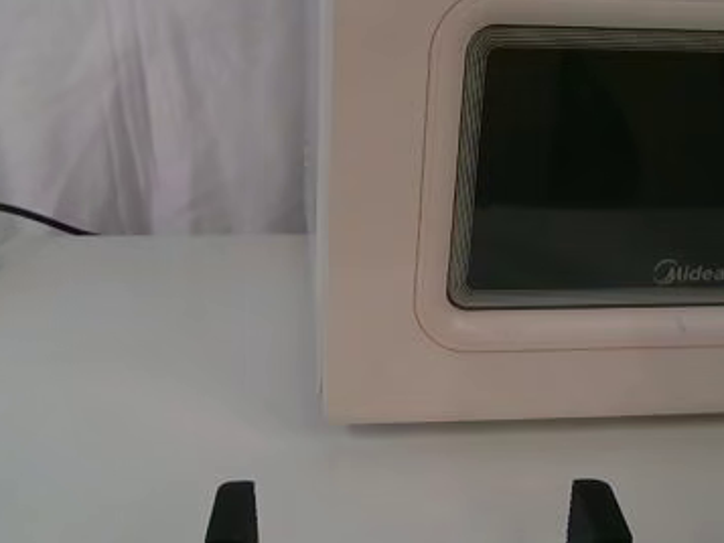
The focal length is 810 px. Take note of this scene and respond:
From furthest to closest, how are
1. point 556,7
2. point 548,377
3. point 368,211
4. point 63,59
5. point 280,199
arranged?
point 280,199 → point 63,59 → point 548,377 → point 368,211 → point 556,7

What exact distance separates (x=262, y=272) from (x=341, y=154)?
27.0cm

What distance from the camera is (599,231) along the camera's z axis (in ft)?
1.161

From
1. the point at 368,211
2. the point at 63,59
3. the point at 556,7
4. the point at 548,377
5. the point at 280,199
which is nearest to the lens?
the point at 556,7

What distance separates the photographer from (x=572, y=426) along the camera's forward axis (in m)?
0.405

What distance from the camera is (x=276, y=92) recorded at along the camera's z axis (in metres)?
0.659

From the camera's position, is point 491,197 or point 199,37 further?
point 199,37

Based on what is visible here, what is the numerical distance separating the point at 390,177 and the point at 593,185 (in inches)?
3.51

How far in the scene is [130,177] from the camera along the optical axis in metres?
0.677

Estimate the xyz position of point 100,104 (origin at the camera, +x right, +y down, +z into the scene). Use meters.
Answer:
(-0.213, -0.137, 0.650)

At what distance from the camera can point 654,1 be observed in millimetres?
305

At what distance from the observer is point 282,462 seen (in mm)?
379

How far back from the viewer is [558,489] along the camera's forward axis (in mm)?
362

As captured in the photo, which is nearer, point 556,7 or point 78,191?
point 556,7

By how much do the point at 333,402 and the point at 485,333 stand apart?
0.077 m

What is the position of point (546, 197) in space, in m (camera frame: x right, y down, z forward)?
(0.079, -0.032, 0.344)

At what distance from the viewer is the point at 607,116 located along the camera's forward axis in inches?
12.96

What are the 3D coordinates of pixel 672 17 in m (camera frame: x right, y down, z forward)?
(0.122, -0.100, 0.309)

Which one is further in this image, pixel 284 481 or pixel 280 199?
pixel 280 199

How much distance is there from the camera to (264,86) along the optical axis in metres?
0.657

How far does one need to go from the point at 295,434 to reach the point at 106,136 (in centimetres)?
37.1

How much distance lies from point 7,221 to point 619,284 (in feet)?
1.660

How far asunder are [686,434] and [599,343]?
0.242 ft
